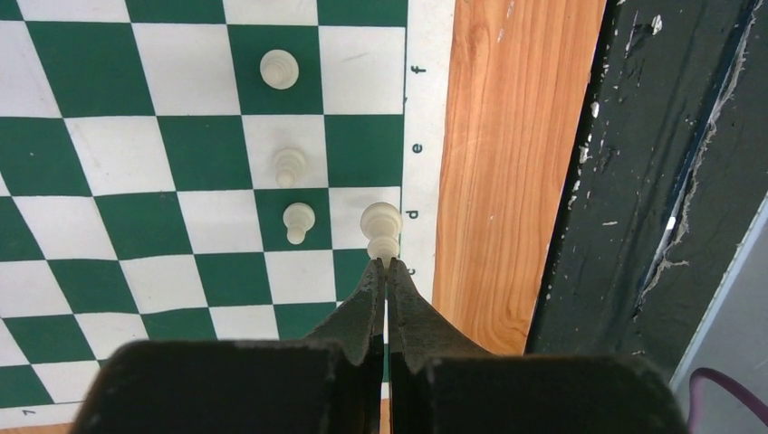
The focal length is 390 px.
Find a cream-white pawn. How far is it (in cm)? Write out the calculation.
Location: (300, 214)
Endpoints: (295, 203), (304, 239)
Size in pixels = √((304 - 295)² + (239 - 203)²) = 37 px
Actual size ≈ 1.9 cm
Depth = focal length × actual size / size in pixels = 390 × 1.9 / 37 = 20.0 cm
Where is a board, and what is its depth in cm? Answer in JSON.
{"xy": [148, 253], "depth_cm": 20.5}
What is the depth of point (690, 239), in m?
0.236
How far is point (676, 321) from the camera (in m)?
0.270
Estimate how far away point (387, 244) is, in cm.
15.9
